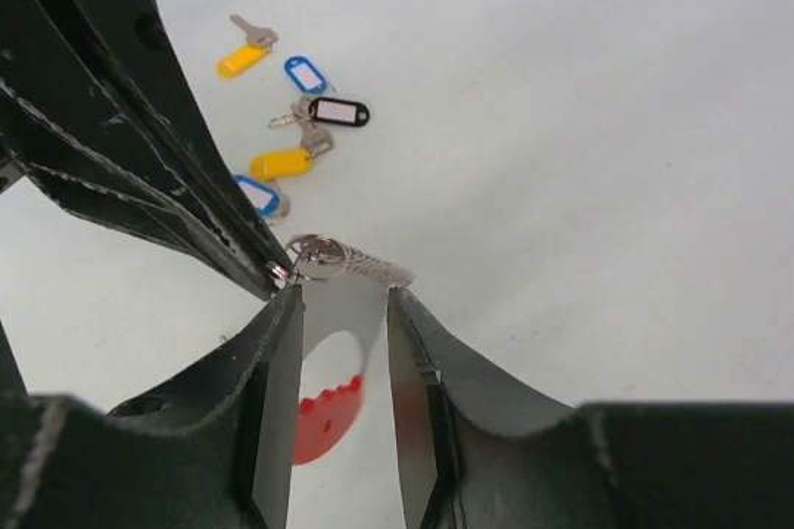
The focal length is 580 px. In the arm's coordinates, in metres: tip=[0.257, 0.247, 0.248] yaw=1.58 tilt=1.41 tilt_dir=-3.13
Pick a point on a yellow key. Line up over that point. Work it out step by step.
Yellow key: pixel (248, 55)
Spot straight below the gripper: (362, 452)
Offset right in the picture ≈ -0.092 m
Offset up in the picture ≈ 0.319 m
Picture right, in the arm's axes = (cos(yaw), sin(yaw)) = (cos(1.58), sin(1.58)) = (-0.009, 1.000)
Picture up, in the arm's axes = (-sin(yaw), cos(yaw)) = (-1.000, -0.009)
Move = offset right × picture right + offset up × picture up = -0.092 × (-0.009, 1.000) + 0.319 × (-1.000, -0.009) = (-0.318, -0.095) m
Goal = tip + move = (0.257, 0.247) + (-0.318, -0.095) = (-0.061, 0.152) m
Length of the move = √((-0.318)² + (-0.095)²) = 0.332 m
Already lined up (within 0.02 m)? 0.332 ≥ 0.02, so no
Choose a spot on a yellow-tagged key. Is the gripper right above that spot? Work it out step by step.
Yellow-tagged key: pixel (271, 165)
Spot straight below the gripper: (362, 452)
Offset right in the picture ≈ -0.065 m
Offset up in the picture ≈ 0.205 m
Picture right, in the arm's axes = (cos(yaw), sin(yaw)) = (cos(1.58), sin(1.58)) = (-0.009, 1.000)
Picture up, in the arm's axes = (-sin(yaw), cos(yaw)) = (-1.000, -0.009)
Move = offset right × picture right + offset up × picture up = -0.065 × (-0.009, 1.000) + 0.205 × (-1.000, -0.009) = (-0.204, -0.067) m
Goal = tip + move = (0.257, 0.247) + (-0.204, -0.067) = (0.053, 0.180) m
Length of the move = √((-0.204)² + (-0.067)²) = 0.215 m
Lined up (within 0.02 m)? 0.215 ≥ 0.02, so no
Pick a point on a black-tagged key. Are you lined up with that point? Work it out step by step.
Black-tagged key: pixel (336, 112)
Spot straight below the gripper: (362, 452)
Offset right in the picture ≈ -0.016 m
Offset up in the picture ≈ 0.250 m
Picture right, in the arm's axes = (cos(yaw), sin(yaw)) = (cos(1.58), sin(1.58)) = (-0.009, 1.000)
Picture up, in the arm's axes = (-sin(yaw), cos(yaw)) = (-1.000, -0.009)
Move = offset right × picture right + offset up × picture up = -0.016 × (-0.009, 1.000) + 0.250 × (-1.000, -0.009) = (-0.250, -0.018) m
Goal = tip + move = (0.257, 0.247) + (-0.250, -0.018) = (0.007, 0.229) m
Length of the move = √((-0.250)² + (-0.018)²) = 0.251 m
Lined up (within 0.02 m)? 0.251 ≥ 0.02, so no
